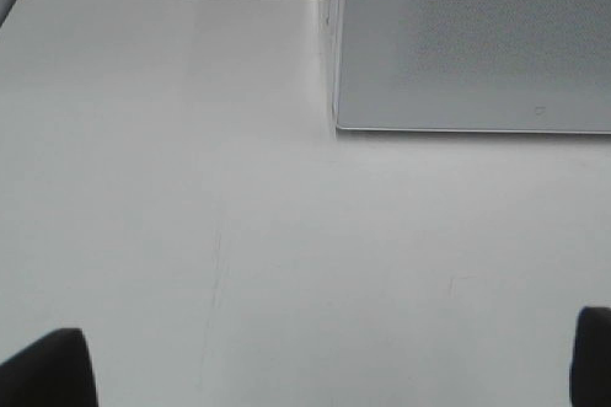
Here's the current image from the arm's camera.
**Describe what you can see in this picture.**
A pale, lightly scratched surface with part of a flat-edged grey object at the top right, and two black gripper fingertips at the bottom corners.

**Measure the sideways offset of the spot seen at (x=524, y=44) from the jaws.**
Looks like 5.9 inches right.

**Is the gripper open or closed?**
Open

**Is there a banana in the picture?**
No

